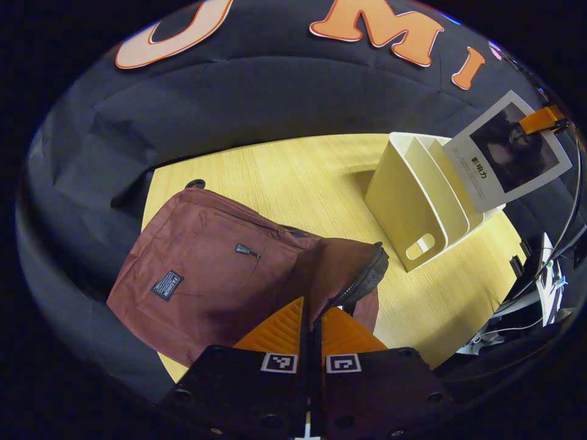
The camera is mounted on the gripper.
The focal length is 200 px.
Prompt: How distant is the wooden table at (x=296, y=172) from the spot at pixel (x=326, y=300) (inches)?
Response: 17.0

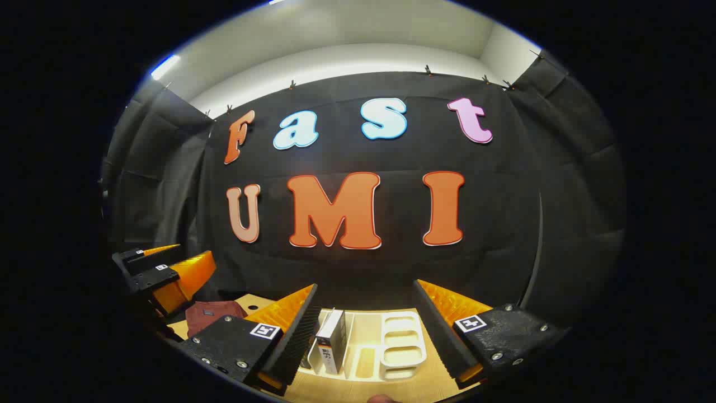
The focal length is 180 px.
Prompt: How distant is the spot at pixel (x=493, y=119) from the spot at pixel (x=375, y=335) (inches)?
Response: 42.1

